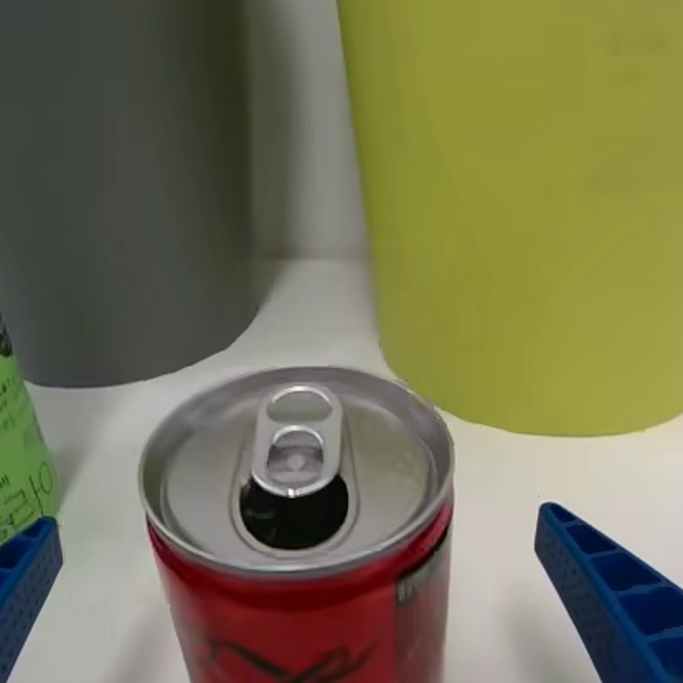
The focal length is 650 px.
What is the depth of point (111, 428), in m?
0.30
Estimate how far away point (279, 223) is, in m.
0.46
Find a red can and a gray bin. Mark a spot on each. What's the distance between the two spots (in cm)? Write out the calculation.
Red can: at (302, 561), depth ≈ 8.9 cm
Gray bin: at (80, 37), depth ≈ 25.1 cm
Gap across the image ≈ 17.3 cm
Depth gap = 25.1 - 8.9 = 16.2 cm
Total distance = √(gap across the image² + depth gap²) = √(17.3² + 16.2²) = 23.7 cm
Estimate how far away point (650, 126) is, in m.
0.20
